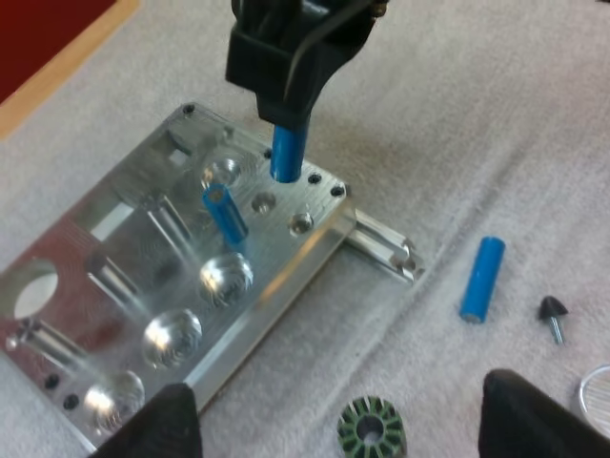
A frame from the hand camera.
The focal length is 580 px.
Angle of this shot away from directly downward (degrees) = 34
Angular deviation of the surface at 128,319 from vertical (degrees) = 89
